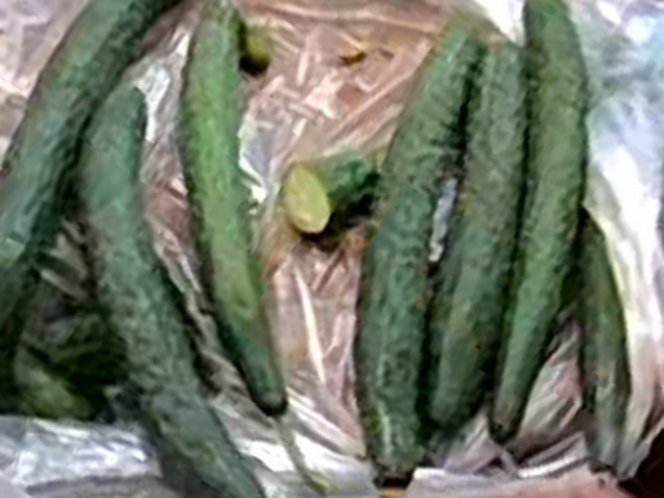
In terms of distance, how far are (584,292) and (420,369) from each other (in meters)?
0.10

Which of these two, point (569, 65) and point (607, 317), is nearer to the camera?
point (607, 317)

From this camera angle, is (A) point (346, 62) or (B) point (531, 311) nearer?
(B) point (531, 311)

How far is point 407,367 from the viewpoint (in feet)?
2.11

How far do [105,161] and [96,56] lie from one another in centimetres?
8.7

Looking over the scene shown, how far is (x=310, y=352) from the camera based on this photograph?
68.1 centimetres

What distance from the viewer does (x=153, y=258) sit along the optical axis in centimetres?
68.2

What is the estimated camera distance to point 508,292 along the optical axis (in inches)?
26.65

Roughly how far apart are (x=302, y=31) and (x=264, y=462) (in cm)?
29.3

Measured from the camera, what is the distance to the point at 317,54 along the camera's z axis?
2.634 feet

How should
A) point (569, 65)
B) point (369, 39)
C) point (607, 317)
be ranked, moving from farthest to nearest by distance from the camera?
point (369, 39) > point (569, 65) > point (607, 317)

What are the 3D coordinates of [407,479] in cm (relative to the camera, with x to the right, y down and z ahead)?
(3.5, 10.7, 62.9)

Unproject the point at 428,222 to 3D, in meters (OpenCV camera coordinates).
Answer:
(0.050, -0.014, 0.700)

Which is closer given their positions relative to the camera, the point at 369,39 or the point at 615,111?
the point at 615,111

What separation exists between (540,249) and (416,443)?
0.12 meters

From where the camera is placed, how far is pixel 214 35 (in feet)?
2.51

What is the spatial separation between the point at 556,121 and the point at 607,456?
19.8 cm

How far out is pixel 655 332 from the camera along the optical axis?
634mm

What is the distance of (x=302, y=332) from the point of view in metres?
0.69

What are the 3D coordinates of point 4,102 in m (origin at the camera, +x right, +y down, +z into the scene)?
(-0.186, -0.084, 0.772)

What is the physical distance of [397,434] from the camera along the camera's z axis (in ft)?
2.06

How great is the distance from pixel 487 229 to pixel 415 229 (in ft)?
0.12

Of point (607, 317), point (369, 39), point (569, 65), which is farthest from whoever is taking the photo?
point (369, 39)
